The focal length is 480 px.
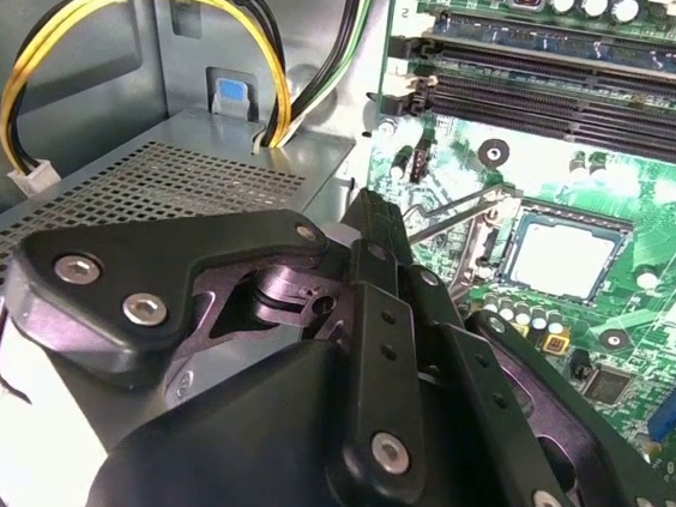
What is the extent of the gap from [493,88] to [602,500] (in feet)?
0.44

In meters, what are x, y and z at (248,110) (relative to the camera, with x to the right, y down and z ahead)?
(-0.042, -0.067, 0.222)

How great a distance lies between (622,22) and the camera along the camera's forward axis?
0.14 meters

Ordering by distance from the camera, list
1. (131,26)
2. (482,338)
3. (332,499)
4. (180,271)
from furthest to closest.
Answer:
(131,26) > (482,338) > (180,271) > (332,499)

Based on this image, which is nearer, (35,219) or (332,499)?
(332,499)

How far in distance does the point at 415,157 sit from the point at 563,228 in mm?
65

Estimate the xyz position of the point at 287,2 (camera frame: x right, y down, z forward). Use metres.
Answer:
(-0.021, -0.101, 0.190)

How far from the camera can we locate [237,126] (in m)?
0.22

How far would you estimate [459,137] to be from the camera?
188 millimetres

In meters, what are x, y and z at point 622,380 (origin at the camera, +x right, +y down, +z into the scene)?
(0.136, 0.061, 0.225)

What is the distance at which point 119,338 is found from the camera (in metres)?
0.07

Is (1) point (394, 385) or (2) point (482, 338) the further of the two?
(2) point (482, 338)

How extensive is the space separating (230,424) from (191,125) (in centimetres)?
18.0

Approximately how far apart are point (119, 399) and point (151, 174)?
5.05 inches

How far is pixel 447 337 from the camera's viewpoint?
0.326ft

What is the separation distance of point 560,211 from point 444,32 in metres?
0.09

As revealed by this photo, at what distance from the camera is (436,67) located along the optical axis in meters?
0.17

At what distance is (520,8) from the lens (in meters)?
0.15

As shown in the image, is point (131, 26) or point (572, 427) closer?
point (572, 427)

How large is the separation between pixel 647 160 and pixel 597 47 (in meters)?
0.05

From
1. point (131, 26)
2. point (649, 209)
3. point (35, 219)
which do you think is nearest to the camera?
point (35, 219)

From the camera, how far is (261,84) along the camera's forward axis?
0.697 ft

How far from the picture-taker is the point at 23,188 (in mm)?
165
